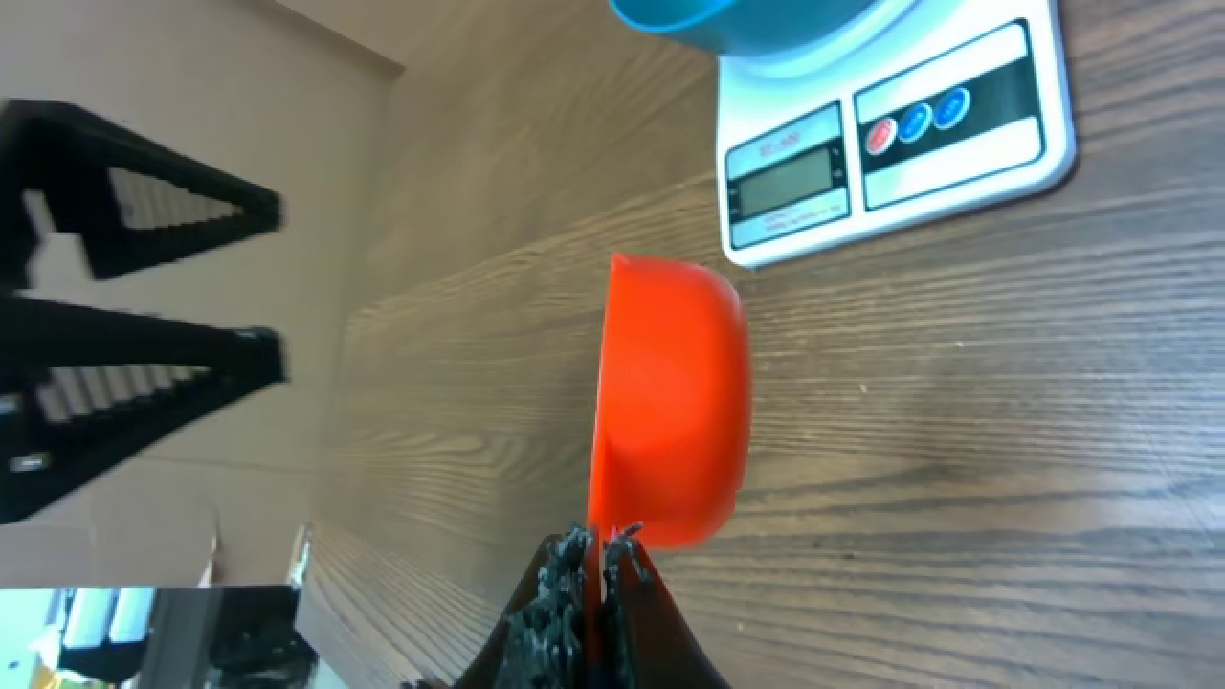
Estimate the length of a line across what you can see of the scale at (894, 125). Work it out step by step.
Physical span ≈ 15.4 cm
Edge pixels: (718, 160), (1065, 67)
Span in pixels = √((1065 - 718)² + (160 - 67)²) = 359 px
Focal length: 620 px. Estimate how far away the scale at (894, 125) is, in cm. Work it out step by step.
Distance = focal length × physical span / span in pixels = 620 × 15.4 / 359 = 26.6 cm
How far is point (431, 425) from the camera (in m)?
0.606
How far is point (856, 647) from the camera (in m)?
0.252
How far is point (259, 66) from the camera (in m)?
0.812
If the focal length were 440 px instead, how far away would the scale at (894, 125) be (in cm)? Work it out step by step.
Distance = focal length × physical span / span in pixels = 440 × 15.4 / 359 = 18.9 cm
